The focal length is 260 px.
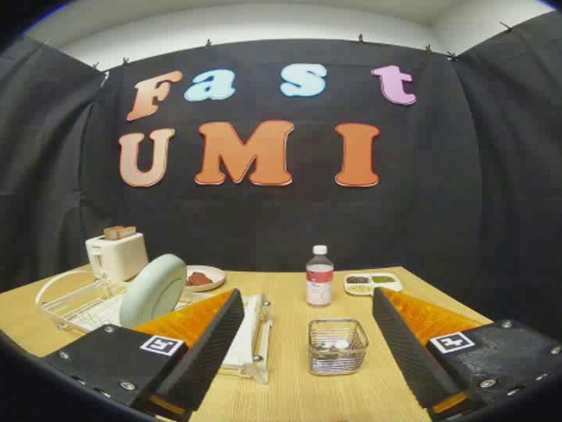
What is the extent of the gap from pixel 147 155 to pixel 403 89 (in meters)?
1.034

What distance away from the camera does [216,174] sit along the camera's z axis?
2.857 feet

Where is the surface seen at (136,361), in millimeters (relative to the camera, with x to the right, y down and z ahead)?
(-48, 56, 60)

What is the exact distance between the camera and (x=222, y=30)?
0.935 m

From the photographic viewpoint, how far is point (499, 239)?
2.244 ft

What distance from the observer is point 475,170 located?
2.562 feet

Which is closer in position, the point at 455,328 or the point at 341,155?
the point at 455,328

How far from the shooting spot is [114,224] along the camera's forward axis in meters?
0.921

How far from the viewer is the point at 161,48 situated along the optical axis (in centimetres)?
94.9

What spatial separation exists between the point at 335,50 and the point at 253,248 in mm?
925

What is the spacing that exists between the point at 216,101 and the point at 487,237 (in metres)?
1.199

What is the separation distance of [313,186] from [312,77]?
1.548ft

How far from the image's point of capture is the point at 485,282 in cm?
73.5

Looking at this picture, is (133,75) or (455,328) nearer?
(455,328)

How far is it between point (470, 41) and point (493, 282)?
1.220m

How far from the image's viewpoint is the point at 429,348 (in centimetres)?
6.9

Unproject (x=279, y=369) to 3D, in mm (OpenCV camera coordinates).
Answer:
(-7, 273, 317)

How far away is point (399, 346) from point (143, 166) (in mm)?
1037

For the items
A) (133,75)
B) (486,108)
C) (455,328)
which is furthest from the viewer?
(133,75)

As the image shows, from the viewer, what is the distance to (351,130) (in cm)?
82.5

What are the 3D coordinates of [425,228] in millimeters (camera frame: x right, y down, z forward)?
(514, 75, 819)

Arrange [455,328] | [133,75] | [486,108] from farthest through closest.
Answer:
1. [133,75]
2. [486,108]
3. [455,328]
